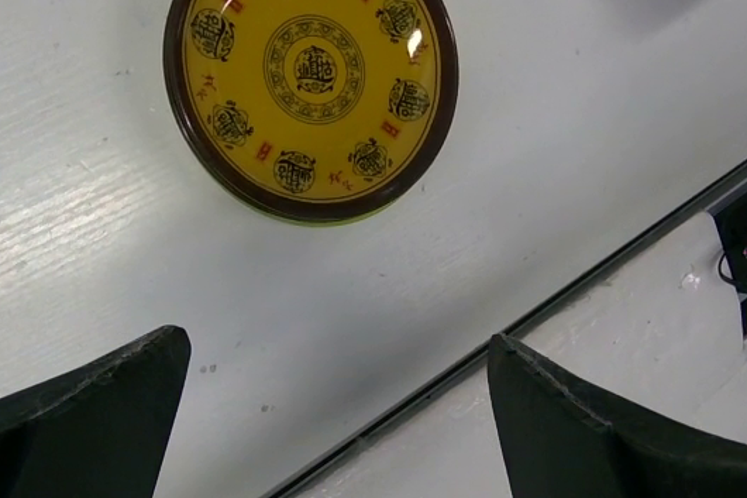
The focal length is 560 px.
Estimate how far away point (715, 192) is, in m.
0.417
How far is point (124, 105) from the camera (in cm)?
27.5
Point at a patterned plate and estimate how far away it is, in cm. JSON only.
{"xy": [310, 50], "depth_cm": 28.2}
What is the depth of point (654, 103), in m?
0.388
